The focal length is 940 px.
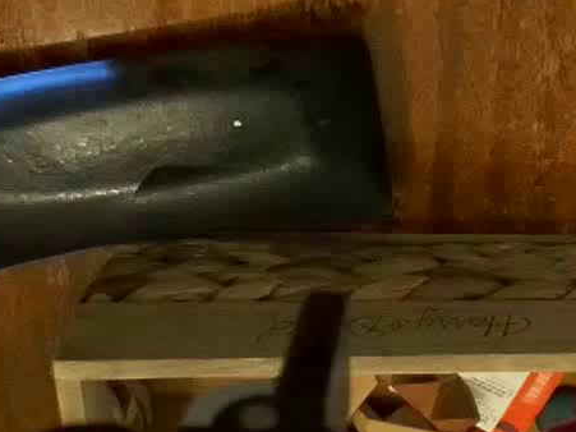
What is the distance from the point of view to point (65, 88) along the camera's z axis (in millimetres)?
477

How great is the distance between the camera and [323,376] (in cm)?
12.8

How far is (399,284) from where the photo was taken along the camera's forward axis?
46.9 cm

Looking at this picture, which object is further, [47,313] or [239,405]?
[47,313]

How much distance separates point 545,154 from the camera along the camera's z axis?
19.61 inches

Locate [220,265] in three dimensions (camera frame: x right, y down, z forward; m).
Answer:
(-0.034, 0.025, 0.492)

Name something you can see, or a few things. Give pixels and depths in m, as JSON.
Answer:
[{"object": "wood-rimmed woven basket", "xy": [387, 362], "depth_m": 0.419}, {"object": "orange-and-white packet", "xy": [519, 408], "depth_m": 0.556}, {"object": "curved black tray", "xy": [157, 173], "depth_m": 0.497}]

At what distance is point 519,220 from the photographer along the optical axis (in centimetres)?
51.8

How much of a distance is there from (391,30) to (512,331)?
0.161 meters

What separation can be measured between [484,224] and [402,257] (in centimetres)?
5.8

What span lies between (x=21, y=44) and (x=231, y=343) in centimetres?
18.2

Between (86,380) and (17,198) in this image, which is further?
(17,198)

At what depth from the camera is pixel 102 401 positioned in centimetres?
46.8

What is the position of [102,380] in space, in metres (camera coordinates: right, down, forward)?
(-0.088, 0.080, 0.469)

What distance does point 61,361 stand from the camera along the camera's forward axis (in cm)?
42.5

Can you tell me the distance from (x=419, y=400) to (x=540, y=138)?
0.168m

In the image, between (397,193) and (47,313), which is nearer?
(397,193)

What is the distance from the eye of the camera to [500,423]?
0.561 meters
